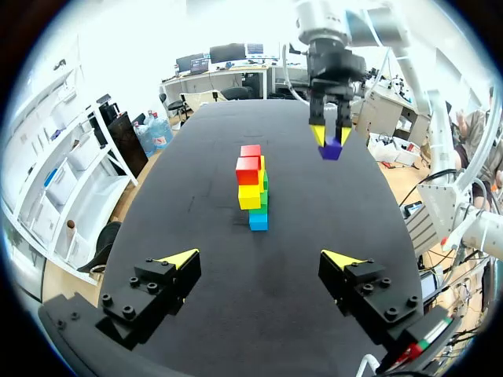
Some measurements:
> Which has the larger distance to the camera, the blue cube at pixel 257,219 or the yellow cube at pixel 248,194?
blue cube
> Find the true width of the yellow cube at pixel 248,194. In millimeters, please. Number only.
30
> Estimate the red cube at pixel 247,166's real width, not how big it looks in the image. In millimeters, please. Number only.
31
